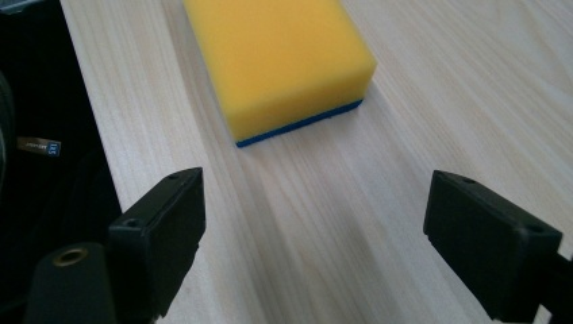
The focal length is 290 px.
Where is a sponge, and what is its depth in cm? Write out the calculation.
Position in the image: (289, 60)
Endpoints: (210, 75), (353, 25)
Span in pixels = √((353 - 210)² + (75 - 25)²) = 151 px
Physical span ≈ 6.9 cm
Depth = focal length × physical span / span in pixels = 290 × 6.9 / 151 = 13.3 cm
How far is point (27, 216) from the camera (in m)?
0.23
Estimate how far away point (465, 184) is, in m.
0.08
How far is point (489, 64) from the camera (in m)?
0.17
